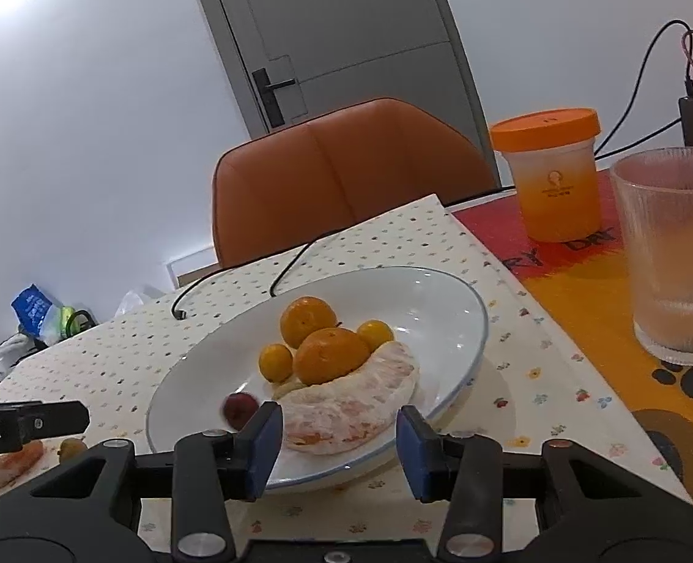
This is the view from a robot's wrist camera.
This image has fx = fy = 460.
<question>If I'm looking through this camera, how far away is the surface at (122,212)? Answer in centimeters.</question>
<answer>The surface at (122,212) sits about 172.9 cm away.</answer>
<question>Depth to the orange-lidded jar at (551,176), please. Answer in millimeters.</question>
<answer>Its depth is about 348 mm.</answer>
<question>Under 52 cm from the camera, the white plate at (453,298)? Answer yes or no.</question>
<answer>yes</answer>
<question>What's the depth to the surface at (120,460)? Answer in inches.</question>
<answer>That's 3.0 in.</answer>
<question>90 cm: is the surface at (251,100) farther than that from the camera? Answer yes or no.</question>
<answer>yes</answer>
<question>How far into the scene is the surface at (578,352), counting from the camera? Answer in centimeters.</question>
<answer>The depth is 22.8 cm.</answer>
